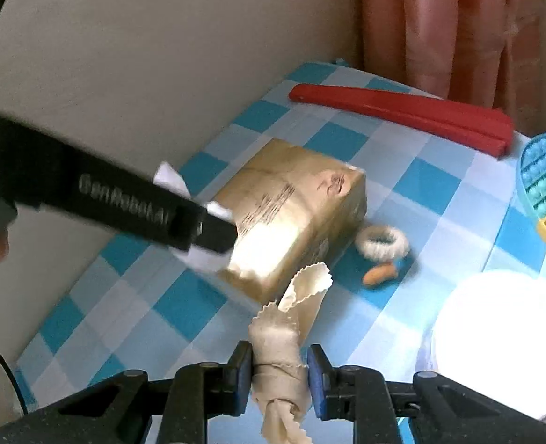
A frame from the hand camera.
The spot at pixel (293, 250) or the spot at pixel (1, 417): which one is farther away from the camera?
[1] the spot at pixel (293, 250)
[2] the spot at pixel (1, 417)
2

Verify: the spot at pixel (493, 74) has smaller depth from the camera than the spot at pixel (356, 124).
[1] Yes
[2] No
2

How far from the spot at pixel (356, 124) is the spot at pixel (1, 417)?
[1] 25.1 cm
[2] 55.0 cm
2

The spot at pixel (542, 404) and the spot at pixel (265, 33): which of them is farther from the lens?
[1] the spot at pixel (542, 404)
[2] the spot at pixel (265, 33)
2

Say whether the spot at pixel (434, 344) is located less than 28 cm from the camera that shot this.
[1] Yes
[2] No
1

